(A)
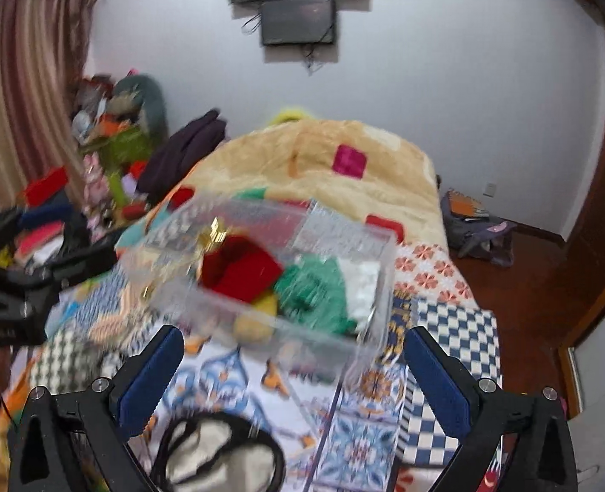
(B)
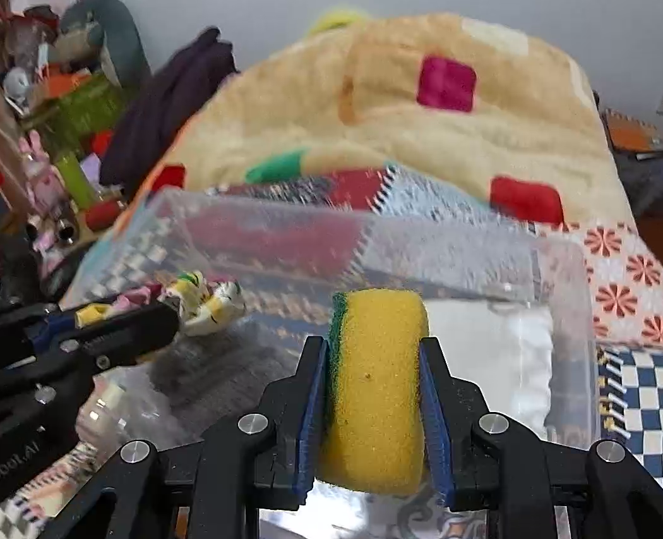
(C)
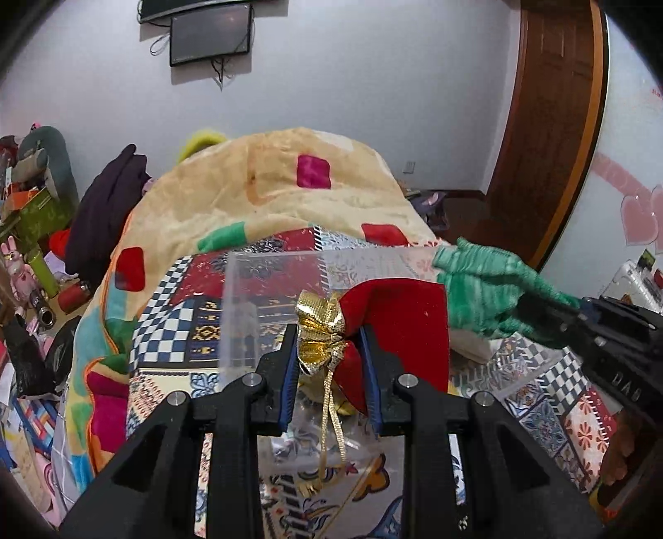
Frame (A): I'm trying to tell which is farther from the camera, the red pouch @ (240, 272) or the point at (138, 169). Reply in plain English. The point at (138, 169) lies farther out.
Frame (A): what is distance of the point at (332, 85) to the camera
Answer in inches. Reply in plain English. 48.7 inches from the camera.
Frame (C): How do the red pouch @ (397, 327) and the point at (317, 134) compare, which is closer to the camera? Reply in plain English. I'd say the red pouch @ (397, 327).
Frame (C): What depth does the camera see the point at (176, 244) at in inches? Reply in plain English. The camera is 17.0 inches from the point at (176, 244).
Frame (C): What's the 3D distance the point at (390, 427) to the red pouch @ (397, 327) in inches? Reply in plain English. About 2.4 inches.
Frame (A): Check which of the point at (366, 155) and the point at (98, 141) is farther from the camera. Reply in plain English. The point at (98, 141) is the more distant one.
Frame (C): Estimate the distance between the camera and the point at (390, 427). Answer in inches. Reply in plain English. 2.4 inches, roughly.
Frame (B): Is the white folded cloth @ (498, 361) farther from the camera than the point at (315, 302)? no
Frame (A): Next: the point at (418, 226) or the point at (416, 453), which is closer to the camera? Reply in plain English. It's the point at (416, 453).
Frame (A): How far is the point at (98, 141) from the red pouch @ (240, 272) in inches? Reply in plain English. roughly 64.4 inches
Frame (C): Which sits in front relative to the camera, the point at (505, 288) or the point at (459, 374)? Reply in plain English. The point at (505, 288), it seems.
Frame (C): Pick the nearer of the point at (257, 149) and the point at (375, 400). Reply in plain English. The point at (375, 400) is nearer the lens.
